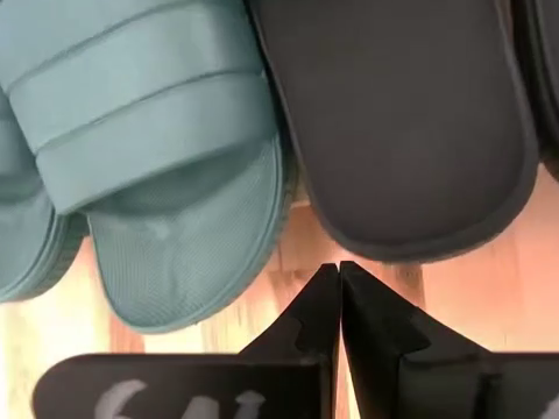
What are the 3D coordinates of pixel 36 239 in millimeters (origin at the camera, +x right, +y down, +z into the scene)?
(-113, 14, 182)

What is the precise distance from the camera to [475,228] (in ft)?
0.338

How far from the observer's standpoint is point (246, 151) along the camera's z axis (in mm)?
150

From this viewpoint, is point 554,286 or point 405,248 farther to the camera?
point 554,286

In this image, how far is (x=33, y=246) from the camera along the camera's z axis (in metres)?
0.182

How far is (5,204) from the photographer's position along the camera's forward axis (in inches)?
8.16

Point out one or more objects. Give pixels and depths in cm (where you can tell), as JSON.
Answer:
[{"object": "teal slide", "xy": [158, 151], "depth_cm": 13.0}, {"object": "black slide", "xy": [403, 116]}]

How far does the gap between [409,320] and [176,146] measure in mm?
94

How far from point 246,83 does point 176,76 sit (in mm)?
23

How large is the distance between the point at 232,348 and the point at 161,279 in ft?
0.269

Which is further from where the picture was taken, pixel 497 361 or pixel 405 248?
pixel 405 248

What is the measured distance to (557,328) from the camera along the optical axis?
0.527ft

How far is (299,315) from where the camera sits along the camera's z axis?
0.232 feet

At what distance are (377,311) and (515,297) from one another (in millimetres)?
133

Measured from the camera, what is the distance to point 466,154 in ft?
0.344

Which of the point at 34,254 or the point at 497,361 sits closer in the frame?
the point at 497,361

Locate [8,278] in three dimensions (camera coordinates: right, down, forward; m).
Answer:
(-0.126, 0.032, 0.181)

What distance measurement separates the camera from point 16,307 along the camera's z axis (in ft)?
0.947
